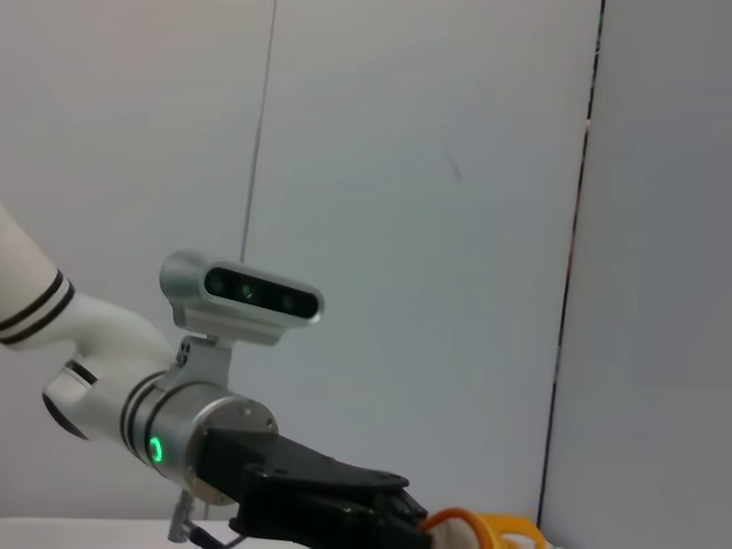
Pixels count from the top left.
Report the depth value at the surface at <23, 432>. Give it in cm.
68.8
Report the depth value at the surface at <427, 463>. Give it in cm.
81.7
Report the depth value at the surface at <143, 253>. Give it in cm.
70.8
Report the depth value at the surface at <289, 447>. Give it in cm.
30.8
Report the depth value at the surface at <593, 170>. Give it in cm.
84.8
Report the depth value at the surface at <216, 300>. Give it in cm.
32.0
